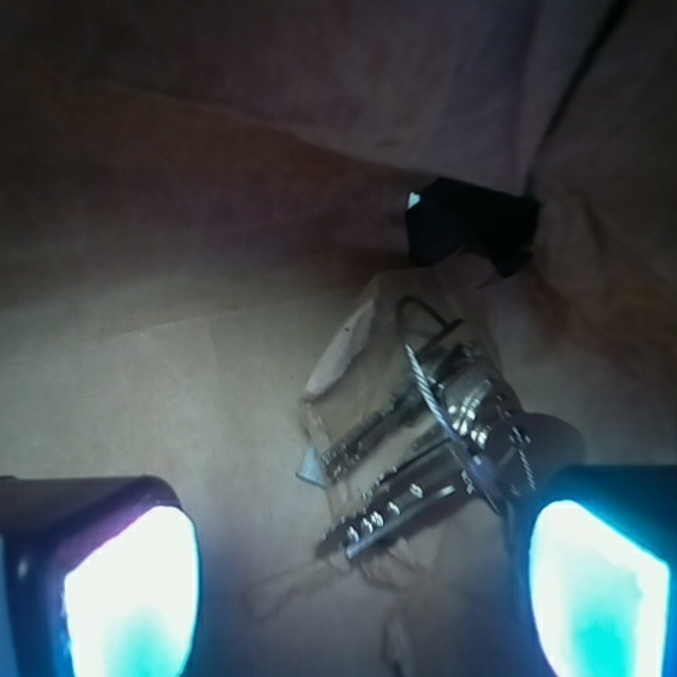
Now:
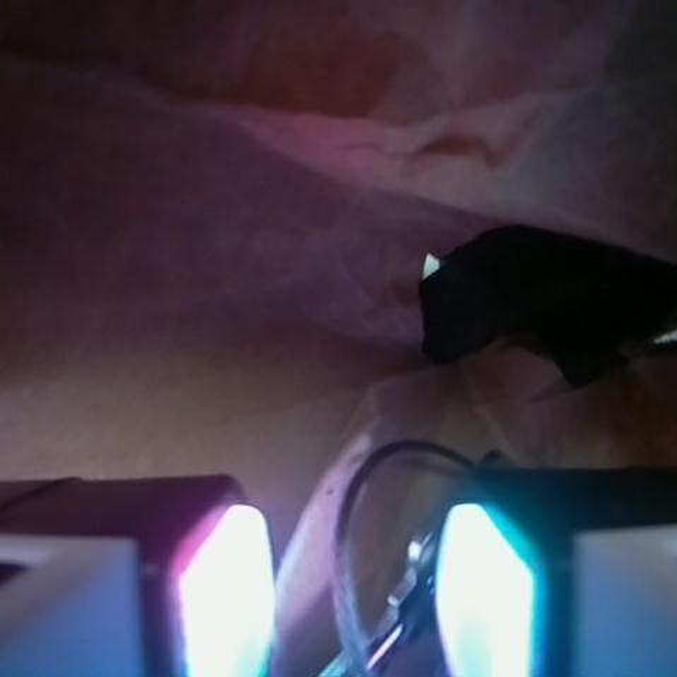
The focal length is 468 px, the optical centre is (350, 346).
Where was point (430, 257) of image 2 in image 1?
[412, 194]
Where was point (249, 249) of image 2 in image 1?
[290, 191]
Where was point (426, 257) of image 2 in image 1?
[409, 194]
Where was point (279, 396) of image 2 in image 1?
[312, 288]
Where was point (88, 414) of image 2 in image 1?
[196, 295]
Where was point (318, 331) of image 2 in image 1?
[337, 246]
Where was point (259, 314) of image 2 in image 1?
[298, 235]
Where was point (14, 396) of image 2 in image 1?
[153, 284]
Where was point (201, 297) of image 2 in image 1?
[260, 223]
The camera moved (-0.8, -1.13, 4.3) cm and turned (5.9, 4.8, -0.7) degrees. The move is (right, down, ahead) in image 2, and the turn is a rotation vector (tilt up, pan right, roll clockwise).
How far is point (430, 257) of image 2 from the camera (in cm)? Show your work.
Same point in image 1: (412, 194)
Lens distortion: small
Corrected for the turn = (412, 194) rotated by (-5.9, -4.8, 0.7) degrees = (373, 247)
Parallax in x = 373 - 430 = -57 px
Pixels from centre = 373 - 350 = 23 px
Depth = (focal length * move right - pixels from centre * move ahead) / parallax = (468 * (-0.8) - 23 * 4.3) / (-57) = (-374.4 - 98.9) / (-57) = -473.3 / (-57) = 8.3 cm
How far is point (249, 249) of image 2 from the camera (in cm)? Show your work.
Same point in image 1: (290, 191)
Lens distortion: small
Corrected for the turn = (290, 191) rotated by (-5.9, -4.8, 0.7) degrees = (253, 240)
Parallax in y = 240 - 249 = -9 px, too small to triangulate
Depth: about 7.7 cm
